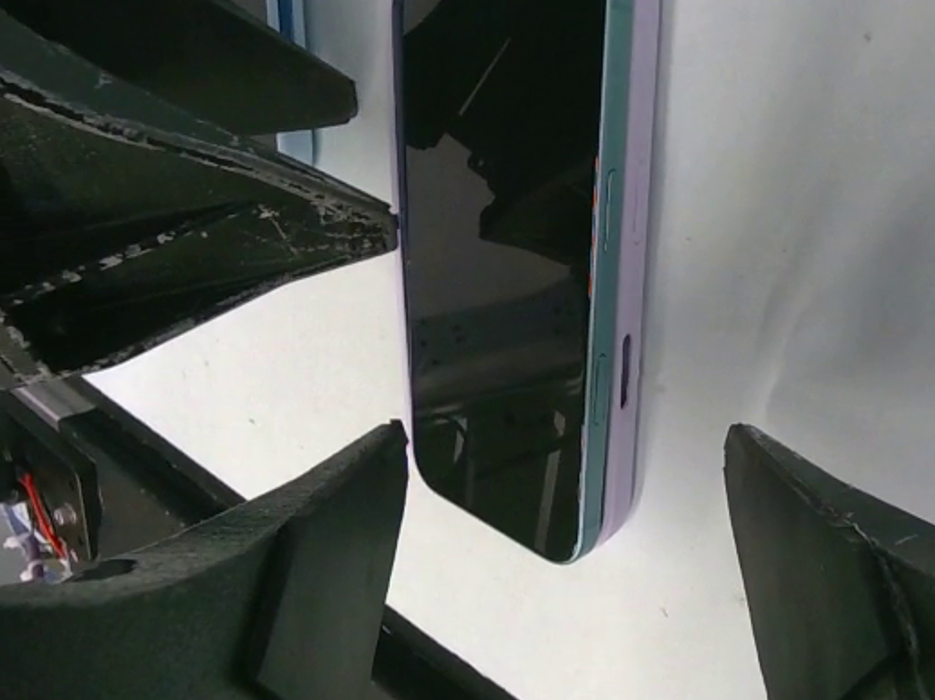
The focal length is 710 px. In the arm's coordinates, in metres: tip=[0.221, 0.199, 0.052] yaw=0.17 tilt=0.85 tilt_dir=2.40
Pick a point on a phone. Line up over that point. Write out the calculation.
Phone: pixel (524, 31)
Spot straight below the gripper: (620, 408)
Error right in the image ≈ -0.020 m
Error up in the image ≈ 0.084 m
Image right, in the arm's axes = (cos(yaw), sin(yaw)) = (cos(0.17), sin(0.17)) = (0.986, 0.169)
Image up, in the arm's axes = (-sin(yaw), cos(yaw)) = (-0.169, 0.986)
Move = error right × image right + error up × image up = -0.020 × (0.986, 0.169) + 0.084 × (-0.169, 0.986) = (-0.034, 0.079) m
Target = tip + move = (0.221, 0.199) + (-0.034, 0.079) = (0.187, 0.278) m
Distance to move = √((-0.034)² + 0.079²) = 0.086 m
Already lined up (within 0.02 m)? 0.086 ≥ 0.02, so no
